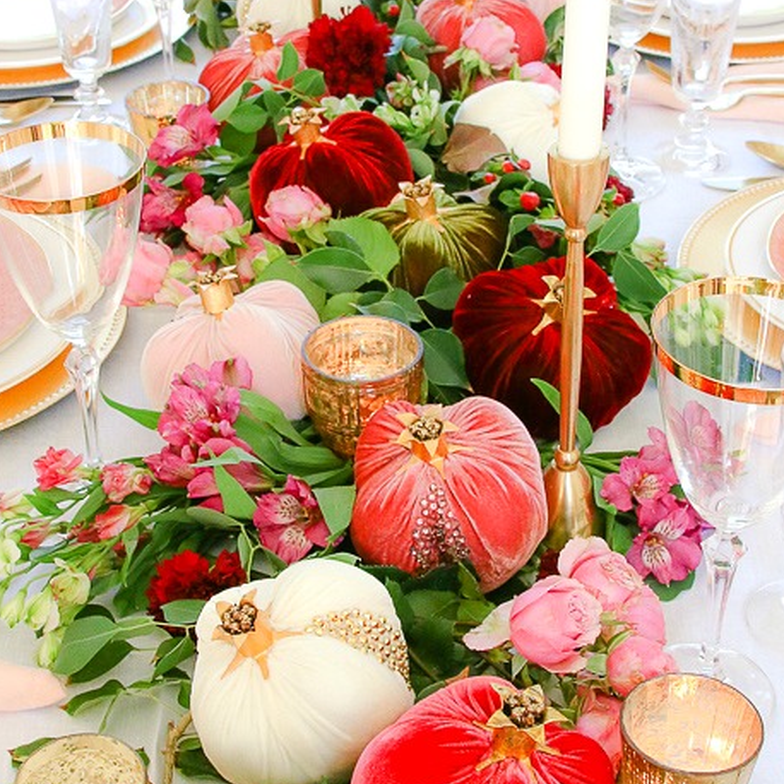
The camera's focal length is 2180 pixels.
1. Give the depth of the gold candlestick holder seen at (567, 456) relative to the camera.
Roughly 43.1 in.
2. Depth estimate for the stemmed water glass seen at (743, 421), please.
Maybe 39.0 in.
